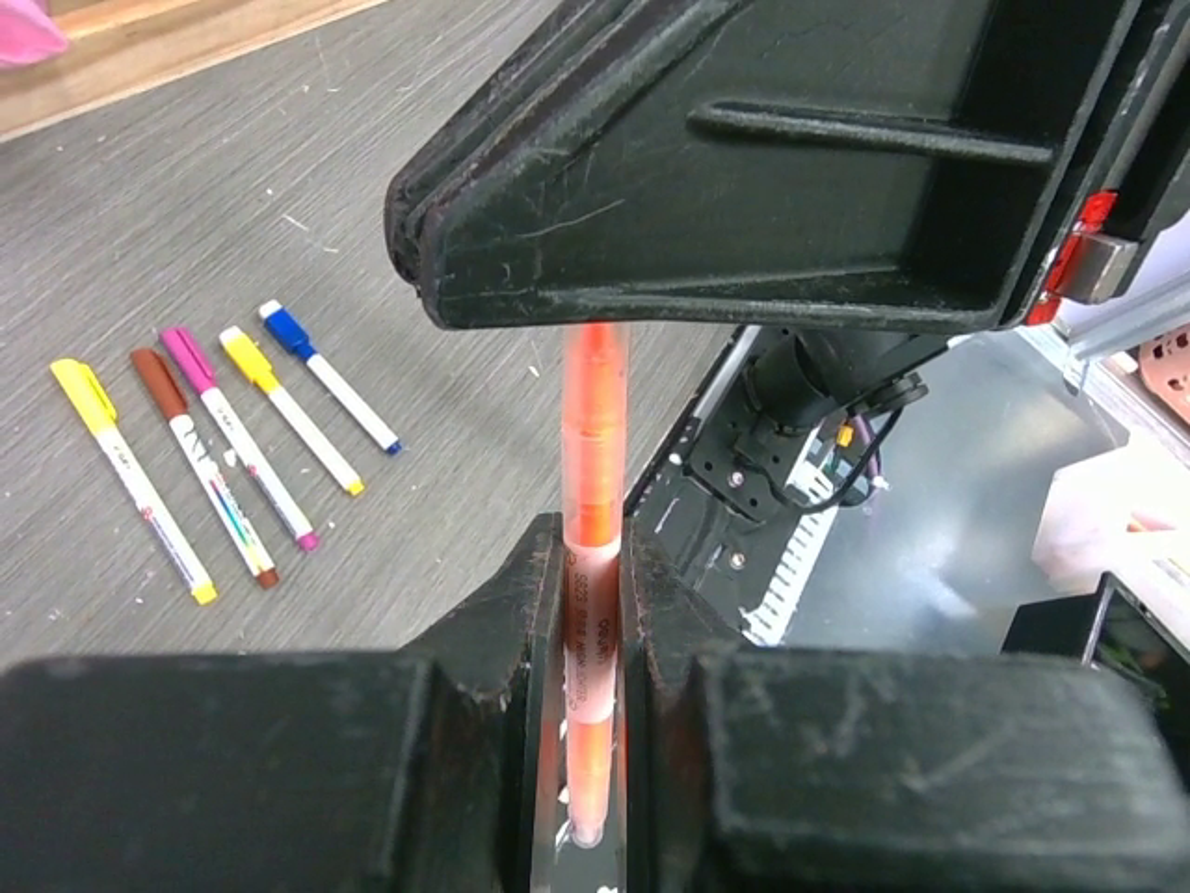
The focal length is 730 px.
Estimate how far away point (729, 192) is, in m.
0.087
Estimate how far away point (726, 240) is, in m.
0.091
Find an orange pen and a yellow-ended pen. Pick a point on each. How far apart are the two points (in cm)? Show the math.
Orange pen: at (597, 345), depth ≈ 10.1 cm
Yellow-ended pen: at (71, 373), depth ≈ 35.8 cm
Offset across the image ≈ 26.2 cm
Depth offset = 35.8 − 10.1 = 25.7 cm
Straight-line distance = √(offset across the image² + depth offset²) = √(26.2² + 25.7²) = 36.7 cm
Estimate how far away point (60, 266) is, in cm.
38.1
